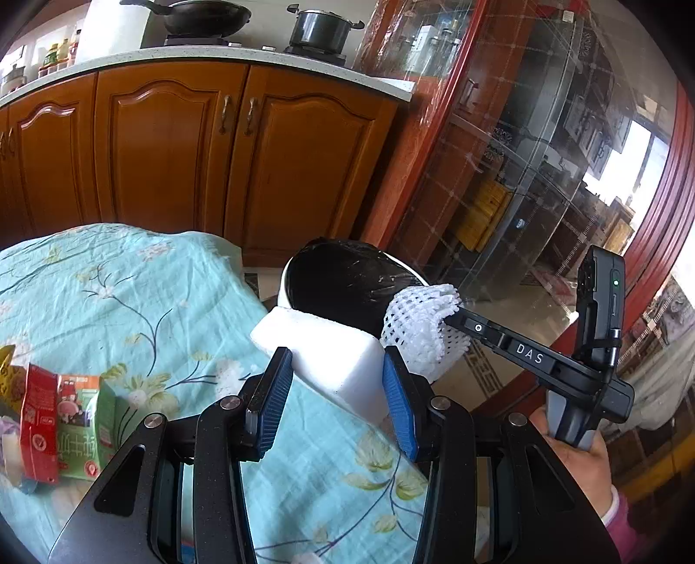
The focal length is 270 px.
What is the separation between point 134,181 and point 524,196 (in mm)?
1368

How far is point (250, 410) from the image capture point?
0.071m

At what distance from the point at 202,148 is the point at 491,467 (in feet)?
2.668

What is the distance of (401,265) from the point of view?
14.68 inches

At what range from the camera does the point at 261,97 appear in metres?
0.562

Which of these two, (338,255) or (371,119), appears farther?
(371,119)

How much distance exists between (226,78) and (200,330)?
2.108ft

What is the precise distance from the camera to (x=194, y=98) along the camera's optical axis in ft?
1.636

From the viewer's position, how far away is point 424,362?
0.199 meters

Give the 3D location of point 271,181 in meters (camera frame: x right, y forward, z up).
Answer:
(-0.190, 0.751, 0.311)

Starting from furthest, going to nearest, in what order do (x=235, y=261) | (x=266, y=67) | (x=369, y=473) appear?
(x=266, y=67) → (x=235, y=261) → (x=369, y=473)

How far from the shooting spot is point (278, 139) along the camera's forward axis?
0.663 m

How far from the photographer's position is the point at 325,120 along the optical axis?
0.659 meters

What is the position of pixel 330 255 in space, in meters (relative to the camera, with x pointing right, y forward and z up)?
(-0.005, 0.349, 0.039)

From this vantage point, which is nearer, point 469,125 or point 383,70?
point 469,125

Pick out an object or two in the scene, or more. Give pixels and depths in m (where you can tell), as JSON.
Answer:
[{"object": "bin", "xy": [348, 282], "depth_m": 0.389}, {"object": "white foam block", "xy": [322, 347], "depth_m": 0.113}, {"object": "worktop", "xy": [130, 278], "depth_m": 0.250}, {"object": "glass door", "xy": [543, 152]}, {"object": "wooden cabinets", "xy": [174, 152], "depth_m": 0.583}]

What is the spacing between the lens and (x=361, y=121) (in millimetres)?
686

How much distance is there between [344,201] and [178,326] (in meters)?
0.742
